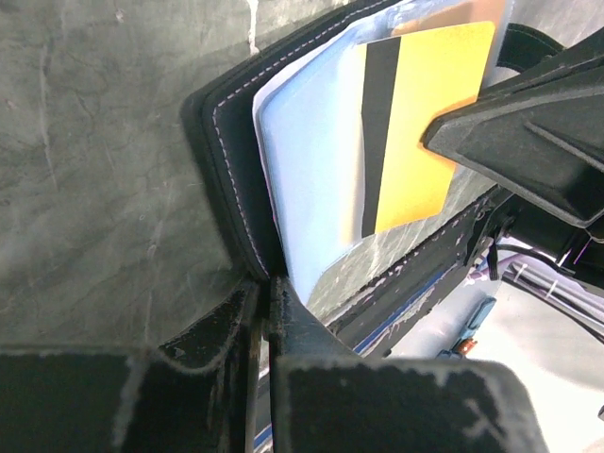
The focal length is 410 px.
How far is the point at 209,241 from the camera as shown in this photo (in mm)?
124

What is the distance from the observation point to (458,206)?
313mm

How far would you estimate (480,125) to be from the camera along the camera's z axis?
0.15 meters

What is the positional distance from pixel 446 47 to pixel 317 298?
0.403 ft

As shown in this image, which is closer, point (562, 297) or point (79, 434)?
point (79, 434)

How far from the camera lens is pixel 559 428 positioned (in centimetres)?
92.0

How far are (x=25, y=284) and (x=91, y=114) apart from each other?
40 millimetres

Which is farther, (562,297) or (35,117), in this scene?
(562,297)

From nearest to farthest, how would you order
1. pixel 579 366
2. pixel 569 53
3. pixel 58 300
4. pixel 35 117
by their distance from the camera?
pixel 35 117
pixel 58 300
pixel 569 53
pixel 579 366

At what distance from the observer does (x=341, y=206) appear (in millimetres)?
157

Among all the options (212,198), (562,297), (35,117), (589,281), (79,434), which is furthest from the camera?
(562,297)

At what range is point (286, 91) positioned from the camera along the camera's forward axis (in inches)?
4.26

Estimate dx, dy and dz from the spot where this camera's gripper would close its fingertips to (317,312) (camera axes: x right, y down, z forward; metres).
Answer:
(0.020, 0.026, 0.063)

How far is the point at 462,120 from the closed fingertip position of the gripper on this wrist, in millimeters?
92

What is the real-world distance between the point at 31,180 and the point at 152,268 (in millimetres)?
42

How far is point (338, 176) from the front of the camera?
0.478ft

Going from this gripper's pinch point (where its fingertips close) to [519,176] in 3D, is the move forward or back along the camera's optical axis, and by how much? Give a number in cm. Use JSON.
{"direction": "forward", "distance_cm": 2.1}

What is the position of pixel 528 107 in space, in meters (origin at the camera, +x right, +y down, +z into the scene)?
(0.082, -0.043, 0.151)

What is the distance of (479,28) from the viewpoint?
0.14 meters

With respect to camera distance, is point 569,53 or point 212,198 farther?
point 569,53

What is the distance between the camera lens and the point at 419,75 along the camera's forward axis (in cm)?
14.4

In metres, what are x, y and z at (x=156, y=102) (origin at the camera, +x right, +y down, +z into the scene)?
(-0.032, -0.027, 0.089)

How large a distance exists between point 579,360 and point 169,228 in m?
1.13

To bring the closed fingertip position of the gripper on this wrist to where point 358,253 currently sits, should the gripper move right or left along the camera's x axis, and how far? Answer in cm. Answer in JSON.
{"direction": "right", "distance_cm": 4.1}

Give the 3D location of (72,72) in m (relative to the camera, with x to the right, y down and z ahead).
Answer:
(-0.043, -0.029, 0.073)

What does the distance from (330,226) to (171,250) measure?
2.54 inches

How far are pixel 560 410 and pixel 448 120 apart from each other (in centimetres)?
106.2
